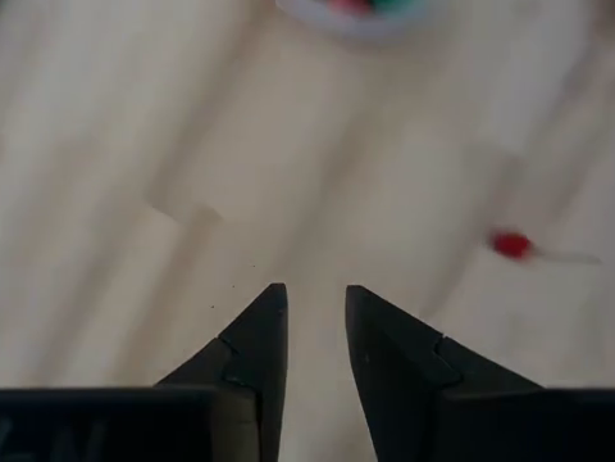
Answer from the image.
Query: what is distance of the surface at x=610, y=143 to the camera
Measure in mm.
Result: 349 mm.
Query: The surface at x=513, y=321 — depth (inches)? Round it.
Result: 14 in.
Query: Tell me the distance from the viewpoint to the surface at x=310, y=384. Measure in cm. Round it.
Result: 36 cm.
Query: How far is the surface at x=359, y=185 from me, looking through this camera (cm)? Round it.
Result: 37 cm.
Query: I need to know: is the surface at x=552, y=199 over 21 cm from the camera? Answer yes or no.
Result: Yes.
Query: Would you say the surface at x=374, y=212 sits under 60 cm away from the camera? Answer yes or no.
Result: Yes.
